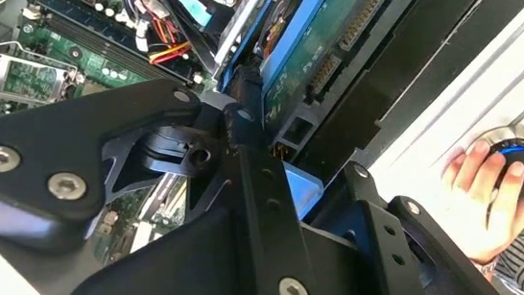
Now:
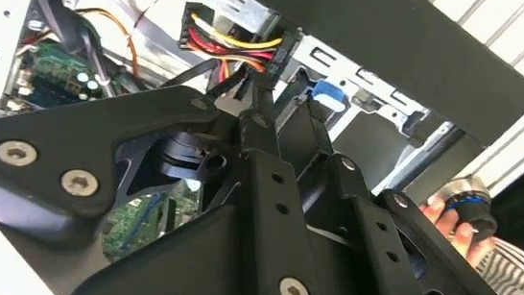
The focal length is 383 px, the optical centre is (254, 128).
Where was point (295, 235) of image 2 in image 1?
on the gripper
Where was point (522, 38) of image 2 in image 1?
out of view
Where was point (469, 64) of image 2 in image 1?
out of view
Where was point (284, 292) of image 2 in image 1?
on the gripper
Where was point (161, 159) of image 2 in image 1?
on the gripper
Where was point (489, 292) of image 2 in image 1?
on the gripper
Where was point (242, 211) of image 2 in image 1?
on the gripper
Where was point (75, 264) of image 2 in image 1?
on the gripper
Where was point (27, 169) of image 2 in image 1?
on the gripper
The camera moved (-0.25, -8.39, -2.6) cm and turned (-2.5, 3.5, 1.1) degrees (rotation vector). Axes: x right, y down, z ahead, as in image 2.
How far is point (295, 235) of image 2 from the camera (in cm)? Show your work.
Match in image 1: it moves with the camera, so can't triangulate
Estimated depth ≈ 7.5 cm
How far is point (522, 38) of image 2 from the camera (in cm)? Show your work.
Match in image 1: out of view, so can't triangulate
Estimated depth ≈ 35.4 cm
